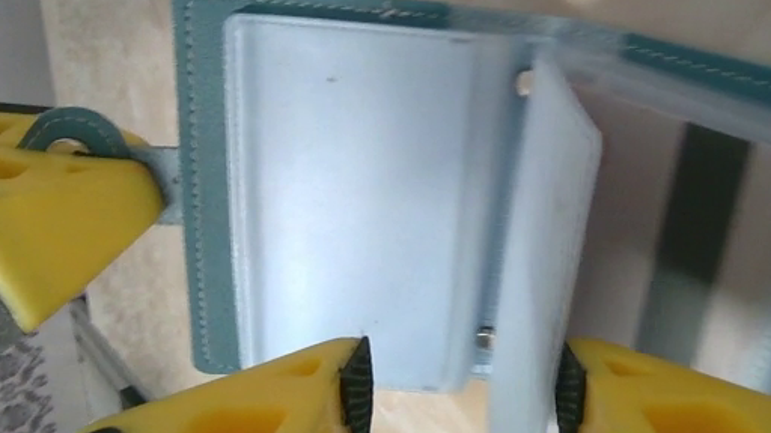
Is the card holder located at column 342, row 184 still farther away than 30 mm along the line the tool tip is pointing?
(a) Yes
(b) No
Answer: a
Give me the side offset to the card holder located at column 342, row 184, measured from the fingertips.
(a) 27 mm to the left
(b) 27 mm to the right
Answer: a
